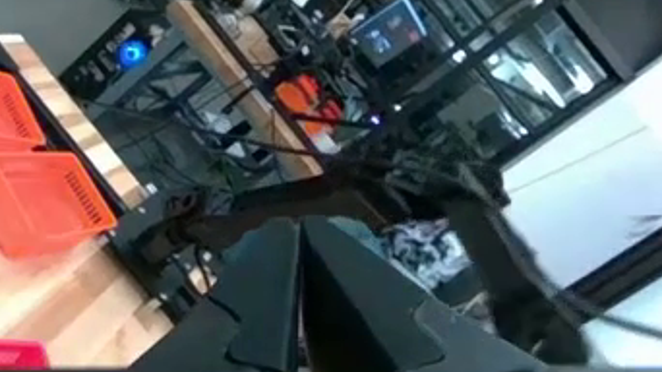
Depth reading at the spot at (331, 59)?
2.4 meters
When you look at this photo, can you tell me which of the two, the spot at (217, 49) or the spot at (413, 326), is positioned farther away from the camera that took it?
the spot at (217, 49)
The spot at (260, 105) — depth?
2.1 meters
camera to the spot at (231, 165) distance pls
3.4 meters
